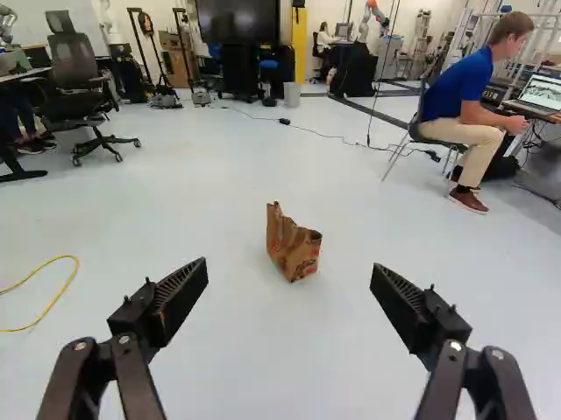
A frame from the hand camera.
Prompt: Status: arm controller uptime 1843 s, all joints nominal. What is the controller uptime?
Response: The arm controller uptime is 1843 s.

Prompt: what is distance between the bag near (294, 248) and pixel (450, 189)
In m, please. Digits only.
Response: 1.74

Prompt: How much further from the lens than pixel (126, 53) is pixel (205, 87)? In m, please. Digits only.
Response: 0.86

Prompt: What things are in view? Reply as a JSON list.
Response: ["brown paper bag", "yellow cable", "black cable", "office chair", "seated person in a blue shirt", "laptop", "large screen", "gripper fingers", "floor"]

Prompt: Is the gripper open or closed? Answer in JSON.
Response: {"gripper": "open"}

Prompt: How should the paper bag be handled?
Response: Grip it gently to avoid crushing or tearing.

